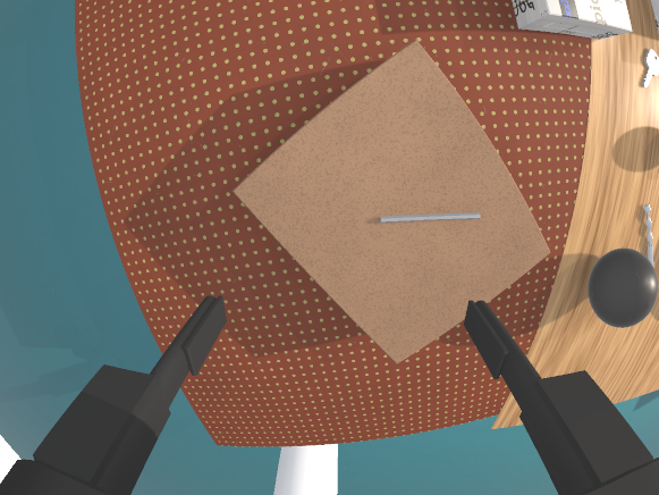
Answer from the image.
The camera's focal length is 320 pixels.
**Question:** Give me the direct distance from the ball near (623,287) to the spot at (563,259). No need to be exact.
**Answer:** about 6 cm

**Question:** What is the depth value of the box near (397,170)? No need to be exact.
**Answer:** about 16 cm

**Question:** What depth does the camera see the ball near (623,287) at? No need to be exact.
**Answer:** about 17 cm

